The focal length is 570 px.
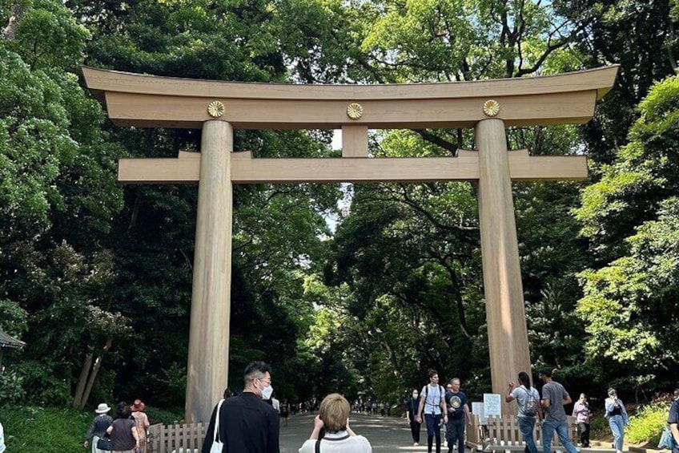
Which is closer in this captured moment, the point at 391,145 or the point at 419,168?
the point at 419,168

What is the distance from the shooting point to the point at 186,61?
17250mm

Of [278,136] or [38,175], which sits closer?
[38,175]

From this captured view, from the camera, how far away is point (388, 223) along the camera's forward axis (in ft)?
70.0

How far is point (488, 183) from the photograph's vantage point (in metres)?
11.5

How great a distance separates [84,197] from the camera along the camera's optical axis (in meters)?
14.2

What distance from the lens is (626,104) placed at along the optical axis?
68.4ft

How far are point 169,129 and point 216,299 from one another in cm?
969

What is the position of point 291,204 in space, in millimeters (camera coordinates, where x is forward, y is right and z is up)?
(22703, -1916, 887)

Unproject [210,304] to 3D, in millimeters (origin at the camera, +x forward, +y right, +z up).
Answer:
(10688, -2392, -1446)

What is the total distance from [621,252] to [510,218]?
22.9 feet

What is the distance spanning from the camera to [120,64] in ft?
56.1

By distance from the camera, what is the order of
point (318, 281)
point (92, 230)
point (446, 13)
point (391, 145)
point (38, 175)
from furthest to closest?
point (318, 281) → point (391, 145) → point (446, 13) → point (92, 230) → point (38, 175)

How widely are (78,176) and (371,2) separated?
42.1 feet

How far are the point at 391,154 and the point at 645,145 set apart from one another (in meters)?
10.7

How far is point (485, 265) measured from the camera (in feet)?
37.0

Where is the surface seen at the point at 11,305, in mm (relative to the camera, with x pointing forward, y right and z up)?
(11859, -6773, -1637)

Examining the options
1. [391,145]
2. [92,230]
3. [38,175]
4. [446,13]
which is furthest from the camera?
[391,145]

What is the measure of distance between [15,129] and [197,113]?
3.44m

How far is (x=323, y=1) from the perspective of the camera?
20906 mm

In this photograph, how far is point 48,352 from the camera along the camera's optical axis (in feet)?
45.6

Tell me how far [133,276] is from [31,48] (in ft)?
21.2
